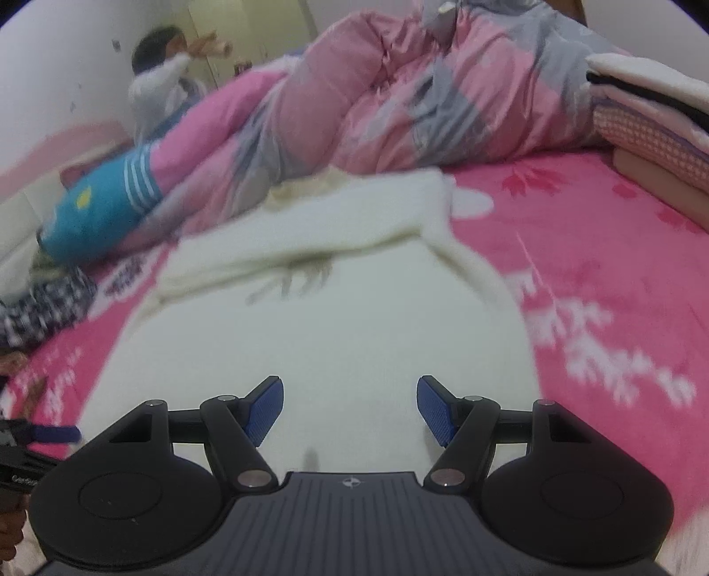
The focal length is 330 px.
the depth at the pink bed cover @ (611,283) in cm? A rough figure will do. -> 22
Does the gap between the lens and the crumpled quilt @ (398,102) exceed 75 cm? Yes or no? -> no
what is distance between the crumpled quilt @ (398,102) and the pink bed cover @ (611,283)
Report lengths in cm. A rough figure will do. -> 42
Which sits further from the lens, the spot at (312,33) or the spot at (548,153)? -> spot at (312,33)
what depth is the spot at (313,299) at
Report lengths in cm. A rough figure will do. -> 31
